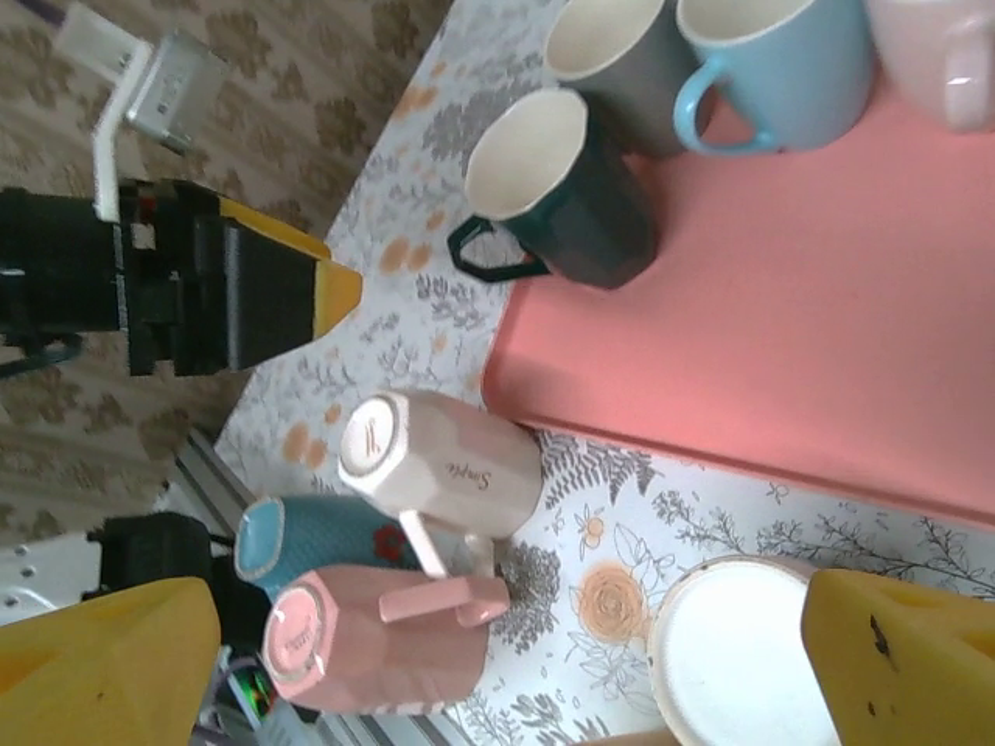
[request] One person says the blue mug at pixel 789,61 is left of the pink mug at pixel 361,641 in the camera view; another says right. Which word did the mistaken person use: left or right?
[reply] Left
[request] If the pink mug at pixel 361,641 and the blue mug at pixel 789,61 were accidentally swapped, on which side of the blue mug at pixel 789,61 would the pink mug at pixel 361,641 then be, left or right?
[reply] Right
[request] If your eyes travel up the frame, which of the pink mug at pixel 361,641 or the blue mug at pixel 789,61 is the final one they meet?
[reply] The blue mug
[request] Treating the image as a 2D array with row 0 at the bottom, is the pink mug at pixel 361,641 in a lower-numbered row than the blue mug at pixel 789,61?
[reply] Yes
